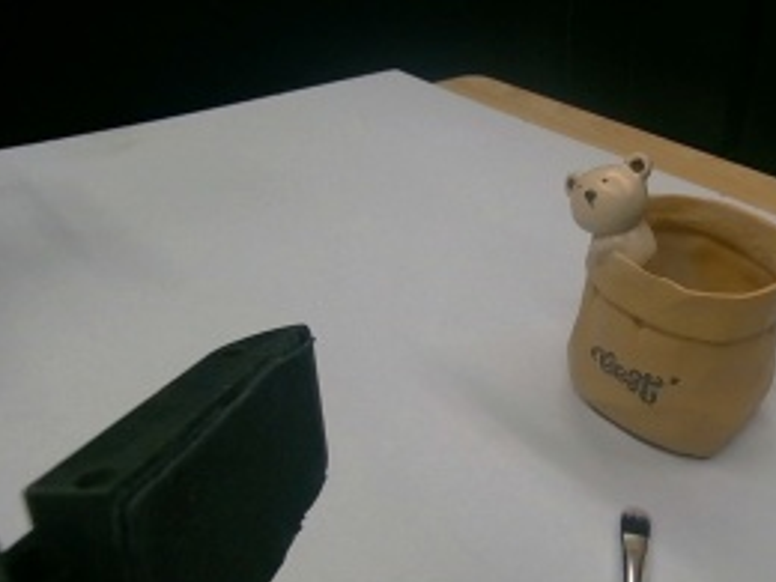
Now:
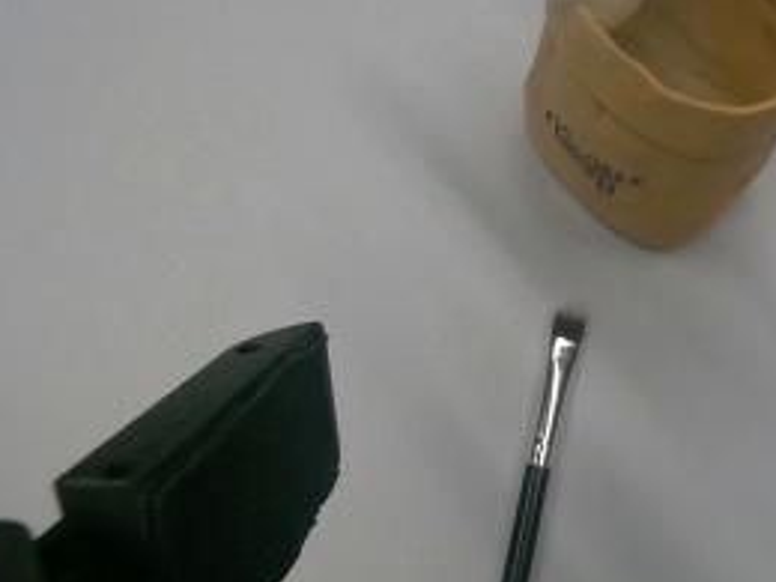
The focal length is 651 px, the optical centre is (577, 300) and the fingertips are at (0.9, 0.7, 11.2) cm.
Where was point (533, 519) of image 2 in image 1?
out of view
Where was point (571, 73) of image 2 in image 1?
[612, 302]
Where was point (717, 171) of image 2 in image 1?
[737, 358]
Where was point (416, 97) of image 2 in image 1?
[476, 372]
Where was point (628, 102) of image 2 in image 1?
[660, 309]
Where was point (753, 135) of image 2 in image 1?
[759, 320]
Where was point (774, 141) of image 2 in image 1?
[775, 337]
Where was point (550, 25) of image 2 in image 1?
[591, 276]
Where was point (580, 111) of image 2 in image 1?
[621, 334]
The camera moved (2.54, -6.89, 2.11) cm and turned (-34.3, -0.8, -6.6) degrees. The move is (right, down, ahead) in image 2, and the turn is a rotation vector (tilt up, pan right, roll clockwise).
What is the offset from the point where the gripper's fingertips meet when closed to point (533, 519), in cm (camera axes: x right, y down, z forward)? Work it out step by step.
In image 1: out of view, so can't triangulate
Depth ≈ 19.0 cm
Right of the camera = (x − centre x) × depth ÷ focal length = (533 − 577) × 19.0 ÷ 651 = -1.3 cm
Down from the camera = (y − centre y) × depth ÷ focal length = (519 − 300) × 19.0 ÷ 651 = 6.4 cm
From the fingertips = (right, down, depth) − fingertips = (-1.3, 6.4, 19.0) − (0.9, 0.7, 11.2) = (-2.2, 5.7, 7.8) cm
Would closing now pinch that exact spot? no
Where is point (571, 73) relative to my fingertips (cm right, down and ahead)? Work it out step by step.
In image 1: (612, 302)
Lens distortion: small
Corrected for the turn = (612, 302) rotated by (34.3, 0.8, 6.6) degrees = (655, -134)
Disparity in y = -134 − 73 = -207 px
Pixels from centre = -134 − 300 = -434 px
Depth = (focal length × move down − pixels from centre × move ahead) ÷ disparity = (651 × (-6.89) − (-434) × 2.11) ÷ (-207) = (-4485.39 − (-915.74)) ÷ (-207) = -3569.65 ÷ (-207) = 17.2 cm
Right of the camera = (x − centre x) × depth ÷ focal length = (571 − 577) × 17.2 ÷ 651 = -0.2 cm
Down from the camera = (y − centre y) × depth ÷ focal length = (73 − 300) × 17.2 ÷ 651 = -6.0 cm
From the fingertips = (right, down, depth) − fingertips = (-0.2, -6.0, 17.2) − (0.9, 0.7, 11.2) = (-1.1, -6.7, 6.0) cm
Would closing now pinch that exact spot? no
